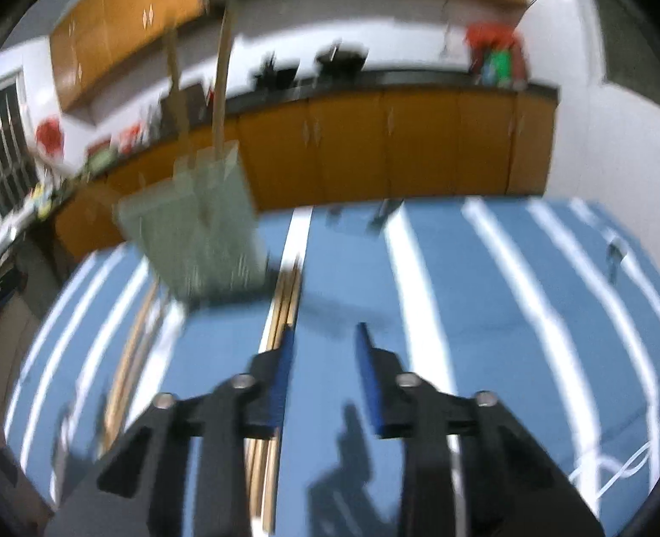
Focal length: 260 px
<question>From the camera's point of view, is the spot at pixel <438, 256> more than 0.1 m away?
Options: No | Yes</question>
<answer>Yes</answer>
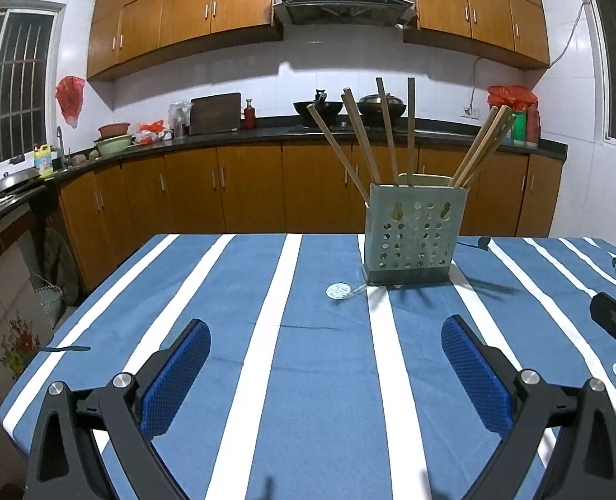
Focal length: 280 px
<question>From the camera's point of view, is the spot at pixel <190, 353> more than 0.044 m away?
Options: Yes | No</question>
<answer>Yes</answer>
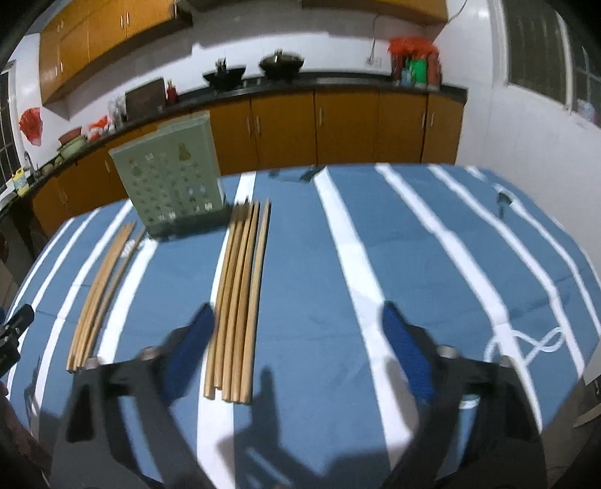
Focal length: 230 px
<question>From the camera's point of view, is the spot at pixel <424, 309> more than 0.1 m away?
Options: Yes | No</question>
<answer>Yes</answer>
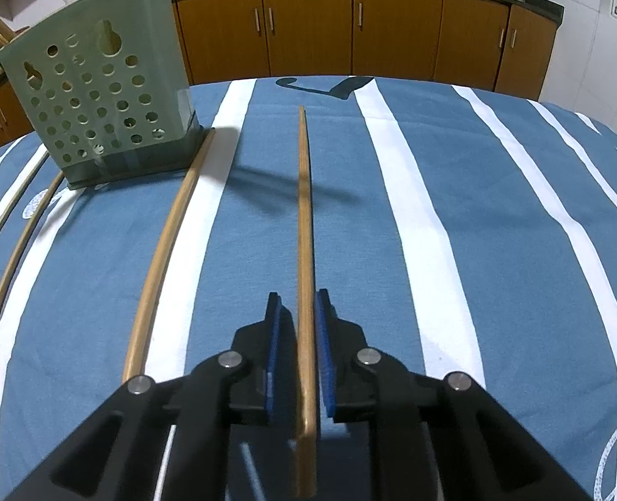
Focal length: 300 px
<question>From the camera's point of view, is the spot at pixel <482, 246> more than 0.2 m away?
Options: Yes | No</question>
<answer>No</answer>
